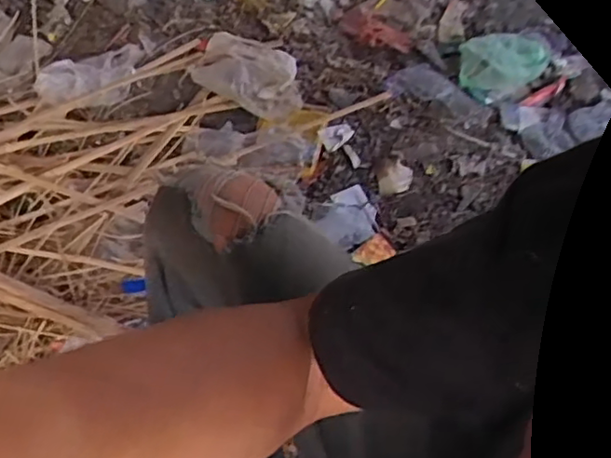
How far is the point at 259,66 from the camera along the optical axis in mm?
1205

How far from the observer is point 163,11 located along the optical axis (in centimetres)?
136.5

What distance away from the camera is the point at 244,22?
1347mm

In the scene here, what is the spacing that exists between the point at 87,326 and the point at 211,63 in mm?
566

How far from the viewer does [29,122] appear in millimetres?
1178

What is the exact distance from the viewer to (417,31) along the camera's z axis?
132.9 cm

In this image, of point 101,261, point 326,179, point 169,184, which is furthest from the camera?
point 326,179

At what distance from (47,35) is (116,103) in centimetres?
28.5

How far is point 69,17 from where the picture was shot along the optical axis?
1.395 meters

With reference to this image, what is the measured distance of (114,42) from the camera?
126.9cm

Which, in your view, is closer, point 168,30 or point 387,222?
point 387,222

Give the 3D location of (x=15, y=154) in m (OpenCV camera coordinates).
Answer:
(-0.510, -0.132, 1.137)

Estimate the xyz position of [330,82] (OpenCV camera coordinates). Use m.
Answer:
(0.049, -0.288, 1.271)

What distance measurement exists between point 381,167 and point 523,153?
253 mm

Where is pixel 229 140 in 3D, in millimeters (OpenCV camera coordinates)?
(-138, -162, 1175)

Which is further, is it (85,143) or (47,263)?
(85,143)

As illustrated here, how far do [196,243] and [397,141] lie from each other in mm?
746

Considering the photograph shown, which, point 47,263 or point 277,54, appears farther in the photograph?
point 277,54

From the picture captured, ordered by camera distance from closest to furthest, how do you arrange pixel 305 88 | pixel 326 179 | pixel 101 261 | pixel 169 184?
pixel 169 184 < pixel 101 261 < pixel 326 179 < pixel 305 88

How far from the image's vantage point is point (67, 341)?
95.8 cm

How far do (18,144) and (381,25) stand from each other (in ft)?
2.403

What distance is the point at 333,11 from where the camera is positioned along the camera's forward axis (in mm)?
1377

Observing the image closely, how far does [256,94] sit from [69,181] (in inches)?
14.36
